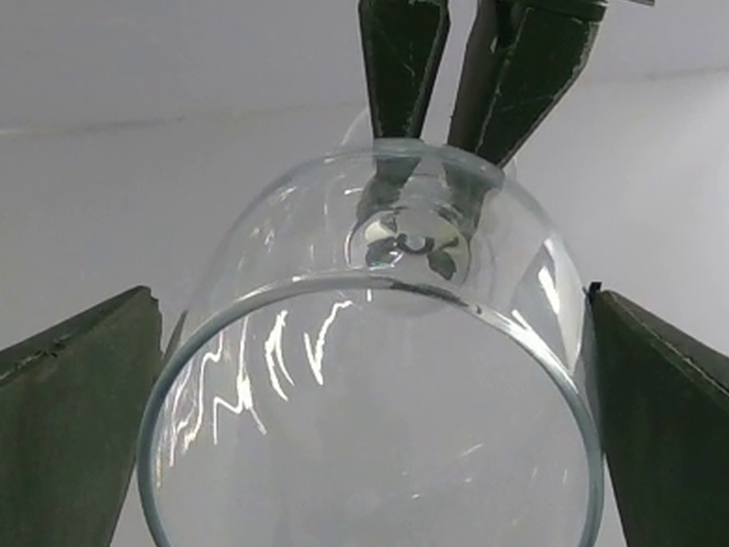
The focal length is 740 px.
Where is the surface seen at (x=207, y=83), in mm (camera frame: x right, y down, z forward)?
(-143, -174, 664)

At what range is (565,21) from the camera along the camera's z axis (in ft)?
0.586

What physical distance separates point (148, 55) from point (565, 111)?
1.341 ft

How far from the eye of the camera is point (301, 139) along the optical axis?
2.360ft

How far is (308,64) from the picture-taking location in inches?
25.94

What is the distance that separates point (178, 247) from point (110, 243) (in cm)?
6.0

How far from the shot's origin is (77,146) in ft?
2.298

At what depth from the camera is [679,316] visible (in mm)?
667

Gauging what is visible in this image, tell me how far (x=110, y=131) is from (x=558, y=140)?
44.0cm

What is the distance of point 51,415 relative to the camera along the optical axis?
4.23 inches

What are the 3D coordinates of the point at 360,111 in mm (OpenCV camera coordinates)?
(-4, -165, 735)

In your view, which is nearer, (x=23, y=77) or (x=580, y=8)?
(x=580, y=8)

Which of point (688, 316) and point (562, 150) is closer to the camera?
point (688, 316)

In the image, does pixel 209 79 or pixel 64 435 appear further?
pixel 209 79

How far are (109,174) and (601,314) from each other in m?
0.631

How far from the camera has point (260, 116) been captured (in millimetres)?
724

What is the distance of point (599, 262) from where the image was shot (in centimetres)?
68.2
